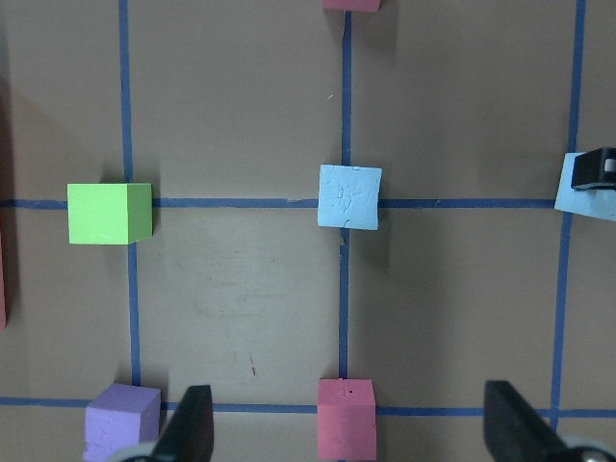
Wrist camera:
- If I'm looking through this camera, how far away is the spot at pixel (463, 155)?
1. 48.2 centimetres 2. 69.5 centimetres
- 1
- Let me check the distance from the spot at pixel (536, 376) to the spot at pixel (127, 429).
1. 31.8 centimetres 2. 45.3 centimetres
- 2
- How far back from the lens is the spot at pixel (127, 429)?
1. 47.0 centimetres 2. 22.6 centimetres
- 1
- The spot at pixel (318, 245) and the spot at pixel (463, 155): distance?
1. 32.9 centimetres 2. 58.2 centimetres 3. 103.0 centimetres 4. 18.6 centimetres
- 4
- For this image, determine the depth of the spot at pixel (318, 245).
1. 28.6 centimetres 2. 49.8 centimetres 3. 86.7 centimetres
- 2
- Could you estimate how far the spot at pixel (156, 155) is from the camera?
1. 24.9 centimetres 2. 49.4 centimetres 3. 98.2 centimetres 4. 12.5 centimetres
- 2
